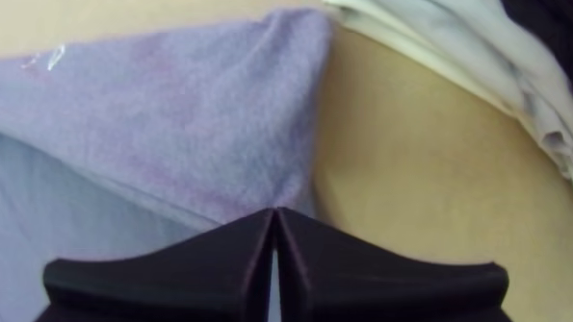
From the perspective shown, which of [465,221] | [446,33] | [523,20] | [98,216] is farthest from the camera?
[98,216]

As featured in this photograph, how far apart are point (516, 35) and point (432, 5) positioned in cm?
4.5

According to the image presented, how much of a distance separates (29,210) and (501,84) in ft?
1.081

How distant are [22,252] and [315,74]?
261 mm

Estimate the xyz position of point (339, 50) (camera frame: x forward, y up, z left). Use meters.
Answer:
(0.188, 0.066, -0.032)

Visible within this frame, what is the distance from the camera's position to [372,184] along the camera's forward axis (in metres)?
0.176

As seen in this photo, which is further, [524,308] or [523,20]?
[524,308]

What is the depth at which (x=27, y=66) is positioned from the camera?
20.7 centimetres

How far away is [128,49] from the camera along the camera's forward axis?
0.191 metres

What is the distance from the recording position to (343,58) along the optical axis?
0.187m

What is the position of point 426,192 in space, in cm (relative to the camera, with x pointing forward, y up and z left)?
(17.2, -1.9, -7.7)

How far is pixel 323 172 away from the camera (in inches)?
7.10

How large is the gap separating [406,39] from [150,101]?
0.153 meters

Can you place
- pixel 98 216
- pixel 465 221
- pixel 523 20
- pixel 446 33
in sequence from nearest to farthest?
pixel 523 20 < pixel 446 33 < pixel 465 221 < pixel 98 216

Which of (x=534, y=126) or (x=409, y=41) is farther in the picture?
(x=409, y=41)

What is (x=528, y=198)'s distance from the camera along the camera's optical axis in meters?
0.162

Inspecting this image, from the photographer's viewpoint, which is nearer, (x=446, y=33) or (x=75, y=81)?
(x=446, y=33)

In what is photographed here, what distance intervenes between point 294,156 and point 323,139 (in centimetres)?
2.6

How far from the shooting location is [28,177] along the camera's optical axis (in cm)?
20.5

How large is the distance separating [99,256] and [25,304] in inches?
4.29

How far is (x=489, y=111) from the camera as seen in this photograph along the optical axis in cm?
17.2

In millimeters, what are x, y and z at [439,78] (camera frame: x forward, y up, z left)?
(178, 48, -92)

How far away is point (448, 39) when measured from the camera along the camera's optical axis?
0.477 feet
